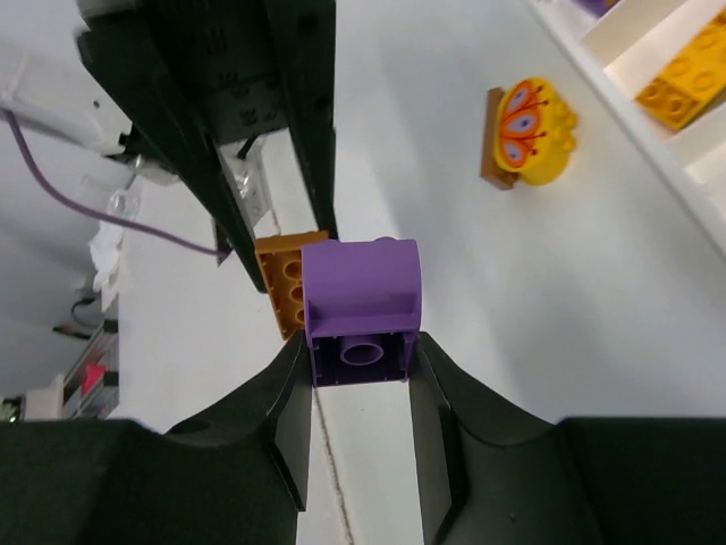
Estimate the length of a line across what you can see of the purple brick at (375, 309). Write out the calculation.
Physical span ≈ 3.1 cm
Opposite edges: (305, 315), (421, 306)
Span in pixels = √((421 − 305)² + (315 − 306)²) = 116 px
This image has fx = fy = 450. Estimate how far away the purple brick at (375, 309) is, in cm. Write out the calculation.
Distance from the camera = focal length × physical span ÷ span in pixels = 450 × 3.1 ÷ 116 = 12.0 cm
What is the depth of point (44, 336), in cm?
143.3
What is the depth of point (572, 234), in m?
0.28
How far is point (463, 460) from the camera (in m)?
0.07
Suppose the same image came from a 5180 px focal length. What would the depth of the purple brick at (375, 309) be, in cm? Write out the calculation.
Distance from the camera = focal length × physical span ÷ span in pixels = 5180 × 3.1 ÷ 116 = 138.4 cm
